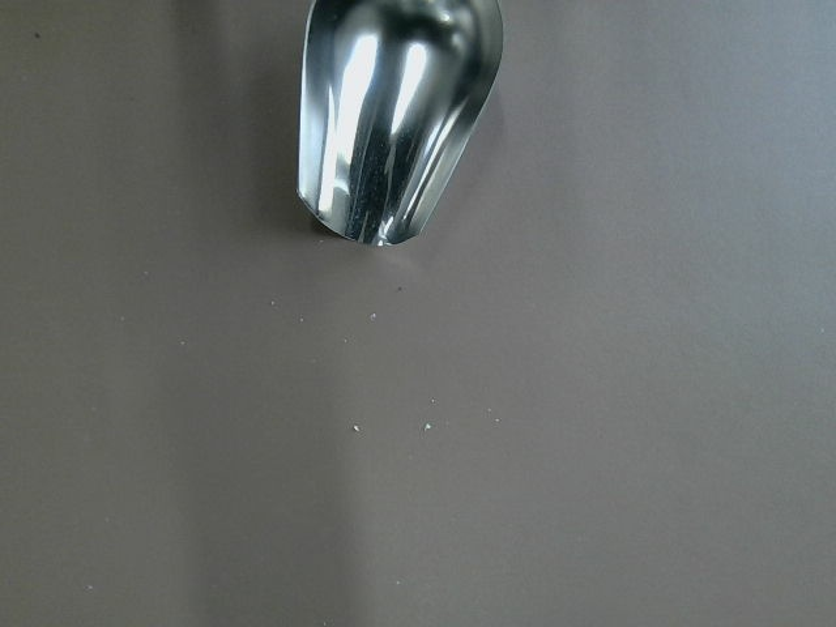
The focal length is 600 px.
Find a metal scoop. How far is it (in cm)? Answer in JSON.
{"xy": [399, 72], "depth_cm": 30.9}
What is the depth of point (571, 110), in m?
0.331
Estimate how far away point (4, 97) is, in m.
0.336
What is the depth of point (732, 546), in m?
0.329
